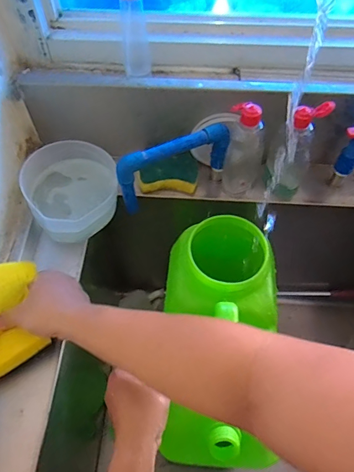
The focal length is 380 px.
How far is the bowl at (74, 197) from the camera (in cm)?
58.8
